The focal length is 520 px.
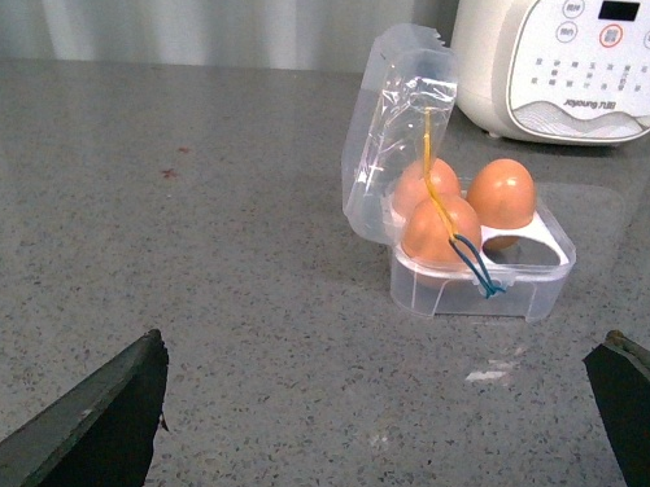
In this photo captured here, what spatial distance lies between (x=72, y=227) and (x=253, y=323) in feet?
0.539

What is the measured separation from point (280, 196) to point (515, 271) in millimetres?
197

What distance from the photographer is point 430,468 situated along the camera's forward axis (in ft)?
0.674

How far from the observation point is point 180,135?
0.503 metres

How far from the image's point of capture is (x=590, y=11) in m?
0.415

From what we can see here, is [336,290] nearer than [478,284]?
No

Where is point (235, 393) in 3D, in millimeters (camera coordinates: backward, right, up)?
(-235, -40, -68)

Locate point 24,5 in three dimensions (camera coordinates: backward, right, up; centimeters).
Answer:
(-67.9, -39.6, 31.4)

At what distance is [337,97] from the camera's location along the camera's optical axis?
2.128ft

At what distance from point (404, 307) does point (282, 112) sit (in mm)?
358

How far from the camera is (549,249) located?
0.966 feet

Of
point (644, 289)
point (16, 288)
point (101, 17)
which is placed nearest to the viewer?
point (16, 288)

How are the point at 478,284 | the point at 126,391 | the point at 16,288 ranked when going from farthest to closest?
the point at 16,288, the point at 478,284, the point at 126,391

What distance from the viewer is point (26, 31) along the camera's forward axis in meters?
0.696

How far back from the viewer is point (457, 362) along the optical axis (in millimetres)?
257

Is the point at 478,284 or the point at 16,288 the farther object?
the point at 16,288

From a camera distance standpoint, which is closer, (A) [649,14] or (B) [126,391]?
(B) [126,391]

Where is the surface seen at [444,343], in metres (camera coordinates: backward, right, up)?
(-0.269, 0.062, -0.052)

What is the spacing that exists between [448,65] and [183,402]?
19.8cm

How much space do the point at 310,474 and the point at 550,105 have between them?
1.296ft

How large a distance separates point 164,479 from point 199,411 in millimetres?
34

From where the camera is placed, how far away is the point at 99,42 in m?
0.704

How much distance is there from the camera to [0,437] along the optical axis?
211mm
